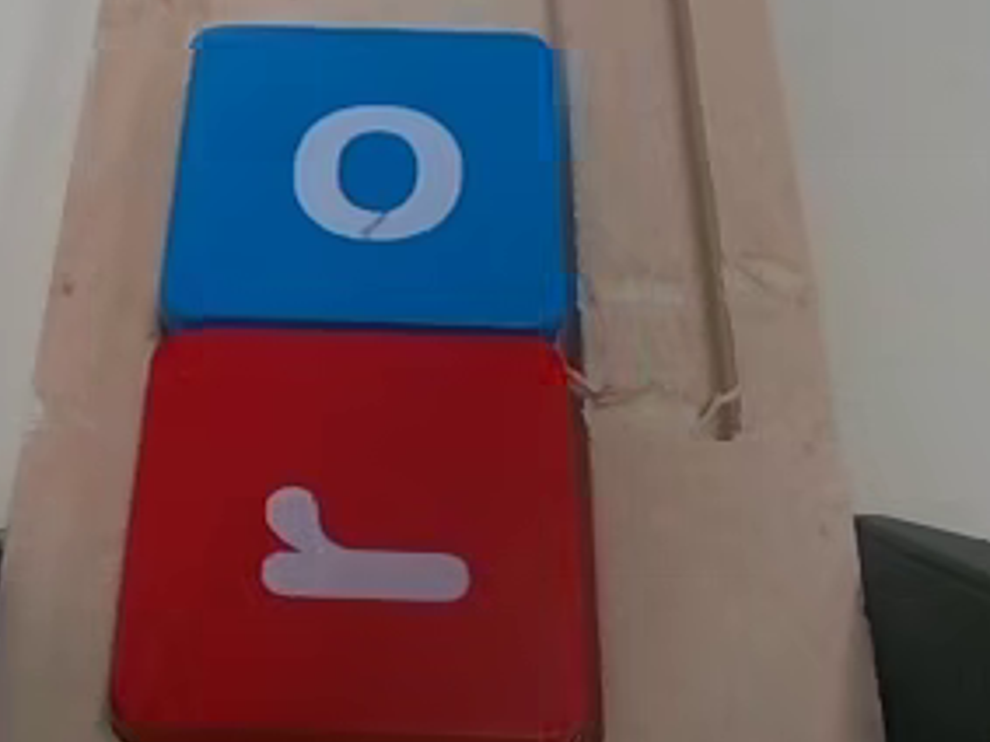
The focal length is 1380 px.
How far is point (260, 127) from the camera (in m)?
0.114
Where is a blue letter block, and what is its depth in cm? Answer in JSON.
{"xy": [365, 176], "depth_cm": 11.1}
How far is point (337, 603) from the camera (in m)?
0.093
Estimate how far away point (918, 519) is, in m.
0.113
